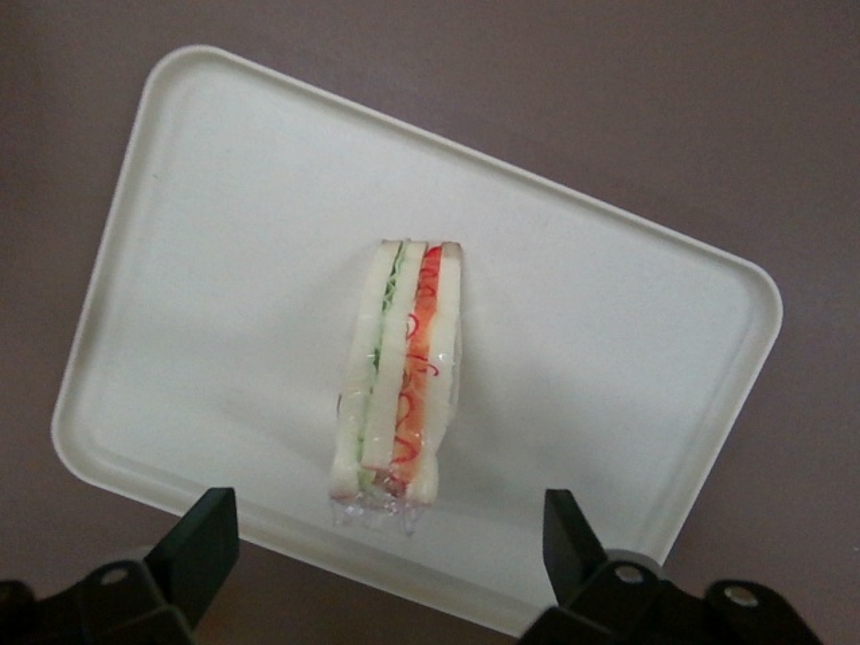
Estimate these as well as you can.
### Approach-axis distance from fingertips to the tray seen at (620, 336), please.
(A) 0.25 m
(B) 0.15 m
(B) 0.15 m

### Tell me whether the tray seen at (620, 336) is left or right of the end effector.
(A) right
(B) left
(A) right

